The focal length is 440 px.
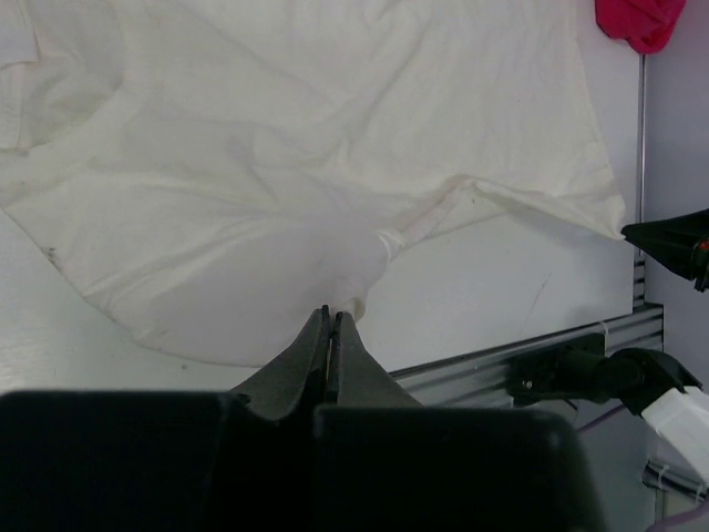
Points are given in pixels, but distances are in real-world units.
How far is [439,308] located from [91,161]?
1.201ft

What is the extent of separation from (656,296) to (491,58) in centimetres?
54.0

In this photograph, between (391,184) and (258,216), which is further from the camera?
(391,184)

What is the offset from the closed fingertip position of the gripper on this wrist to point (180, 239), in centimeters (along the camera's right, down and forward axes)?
(-13.4, -4.1, 20.2)

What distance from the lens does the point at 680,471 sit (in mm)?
751

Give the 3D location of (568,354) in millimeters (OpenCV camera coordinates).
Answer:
(295, 116, 587)

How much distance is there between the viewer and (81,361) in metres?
0.33

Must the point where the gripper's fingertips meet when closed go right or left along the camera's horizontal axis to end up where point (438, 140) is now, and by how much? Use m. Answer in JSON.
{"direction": "right", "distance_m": 0.100}

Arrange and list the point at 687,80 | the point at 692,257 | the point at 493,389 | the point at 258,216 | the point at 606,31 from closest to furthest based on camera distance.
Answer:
the point at 258,216 < the point at 692,257 < the point at 493,389 < the point at 606,31 < the point at 687,80

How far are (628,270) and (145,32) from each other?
733 millimetres

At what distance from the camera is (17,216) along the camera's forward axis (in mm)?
299

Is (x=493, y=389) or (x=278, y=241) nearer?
(x=278, y=241)

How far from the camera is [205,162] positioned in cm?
35.6

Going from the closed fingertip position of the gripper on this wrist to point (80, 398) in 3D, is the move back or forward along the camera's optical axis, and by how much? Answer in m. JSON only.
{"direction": "back", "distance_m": 0.115}

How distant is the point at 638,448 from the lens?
0.75 m

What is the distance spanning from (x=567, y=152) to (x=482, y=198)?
0.18 m

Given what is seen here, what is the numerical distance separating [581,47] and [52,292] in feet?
2.25

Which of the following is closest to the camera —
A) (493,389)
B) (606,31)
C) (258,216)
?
(258,216)

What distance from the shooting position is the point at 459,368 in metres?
0.52

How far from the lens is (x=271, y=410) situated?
0.07 meters

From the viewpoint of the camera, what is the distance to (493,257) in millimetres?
536

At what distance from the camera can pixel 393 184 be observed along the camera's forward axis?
45.2 cm

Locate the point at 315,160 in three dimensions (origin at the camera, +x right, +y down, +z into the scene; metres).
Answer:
(-0.035, -0.101, 0.405)

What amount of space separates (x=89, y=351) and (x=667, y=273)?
85.2 cm

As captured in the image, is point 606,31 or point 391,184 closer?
point 391,184

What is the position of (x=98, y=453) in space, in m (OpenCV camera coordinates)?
(-0.019, 0.013, 0.031)

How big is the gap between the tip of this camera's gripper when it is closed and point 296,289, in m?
0.23
